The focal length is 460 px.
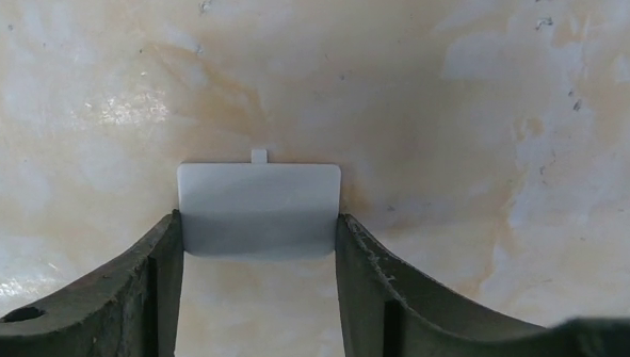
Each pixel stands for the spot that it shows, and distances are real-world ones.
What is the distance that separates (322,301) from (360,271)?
72 millimetres

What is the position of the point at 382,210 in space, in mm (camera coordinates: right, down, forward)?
(21, 10, 152)

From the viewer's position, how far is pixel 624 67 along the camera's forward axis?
0.133m

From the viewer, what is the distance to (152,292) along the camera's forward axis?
0.089 meters

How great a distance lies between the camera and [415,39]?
0.124 m

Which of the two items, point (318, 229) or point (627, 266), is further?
point (627, 266)

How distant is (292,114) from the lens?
0.132 meters

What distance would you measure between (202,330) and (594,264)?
5.69 inches

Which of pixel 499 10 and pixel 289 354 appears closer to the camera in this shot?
pixel 499 10

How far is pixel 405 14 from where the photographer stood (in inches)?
4.73

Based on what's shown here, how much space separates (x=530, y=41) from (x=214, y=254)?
0.114 metres

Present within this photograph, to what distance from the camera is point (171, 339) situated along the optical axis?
0.106 meters

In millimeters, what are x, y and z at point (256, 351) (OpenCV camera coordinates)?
(-23, 68, 183)

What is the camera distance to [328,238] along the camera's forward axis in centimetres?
15.4

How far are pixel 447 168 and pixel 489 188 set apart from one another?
0.054 ft

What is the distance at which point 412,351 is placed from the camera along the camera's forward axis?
65 mm

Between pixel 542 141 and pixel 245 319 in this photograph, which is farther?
pixel 245 319

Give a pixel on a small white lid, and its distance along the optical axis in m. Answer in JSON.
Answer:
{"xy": [259, 203], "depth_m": 0.144}
